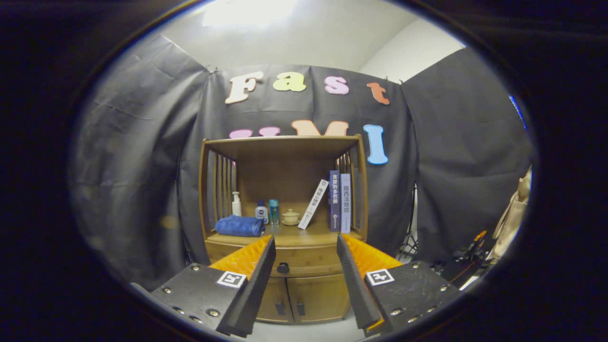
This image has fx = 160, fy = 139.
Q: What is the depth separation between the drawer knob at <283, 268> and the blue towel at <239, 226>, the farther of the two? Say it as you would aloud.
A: one hundred twenty-one millimetres
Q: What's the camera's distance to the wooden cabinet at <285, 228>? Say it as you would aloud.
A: six hundred fifty-two millimetres
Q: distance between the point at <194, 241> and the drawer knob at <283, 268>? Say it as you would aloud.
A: six hundred ninety-seven millimetres
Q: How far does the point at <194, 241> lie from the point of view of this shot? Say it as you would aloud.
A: six hundred seventy-two millimetres
